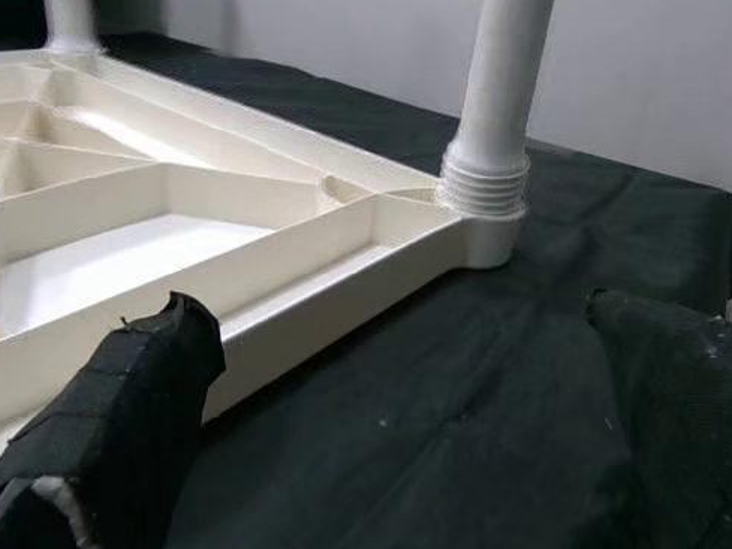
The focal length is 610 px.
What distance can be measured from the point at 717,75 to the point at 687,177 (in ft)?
0.338

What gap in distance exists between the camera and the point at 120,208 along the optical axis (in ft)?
1.104

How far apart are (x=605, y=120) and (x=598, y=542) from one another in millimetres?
542

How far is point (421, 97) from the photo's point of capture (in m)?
0.729

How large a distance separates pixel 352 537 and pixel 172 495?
11.1 centimetres

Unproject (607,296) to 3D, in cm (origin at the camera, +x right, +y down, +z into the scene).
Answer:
(4.1, 0.4, 10.5)

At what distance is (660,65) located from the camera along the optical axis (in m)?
0.596

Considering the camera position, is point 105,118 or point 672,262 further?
point 105,118

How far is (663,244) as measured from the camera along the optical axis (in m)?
0.428

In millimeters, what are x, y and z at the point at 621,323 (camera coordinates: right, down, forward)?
(40, 8, 95)

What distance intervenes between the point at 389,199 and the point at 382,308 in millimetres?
82

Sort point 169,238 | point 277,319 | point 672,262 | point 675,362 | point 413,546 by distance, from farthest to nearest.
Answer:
point 672,262 > point 169,238 > point 277,319 > point 413,546 > point 675,362

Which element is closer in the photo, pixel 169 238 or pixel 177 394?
pixel 177 394

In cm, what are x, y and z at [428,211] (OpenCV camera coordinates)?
(3.5, -3.5, 33.8)

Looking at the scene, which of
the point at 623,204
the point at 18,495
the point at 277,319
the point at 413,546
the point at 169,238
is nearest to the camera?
the point at 18,495

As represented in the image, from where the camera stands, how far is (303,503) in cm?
19.0

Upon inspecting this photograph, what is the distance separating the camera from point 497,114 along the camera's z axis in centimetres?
32.1

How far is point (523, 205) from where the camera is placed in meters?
0.351

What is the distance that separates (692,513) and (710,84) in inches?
24.66

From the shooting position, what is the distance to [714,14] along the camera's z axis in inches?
22.00

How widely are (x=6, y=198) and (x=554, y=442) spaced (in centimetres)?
27.1

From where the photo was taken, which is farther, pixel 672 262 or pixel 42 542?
pixel 672 262

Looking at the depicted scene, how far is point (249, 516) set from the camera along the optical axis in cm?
18.5
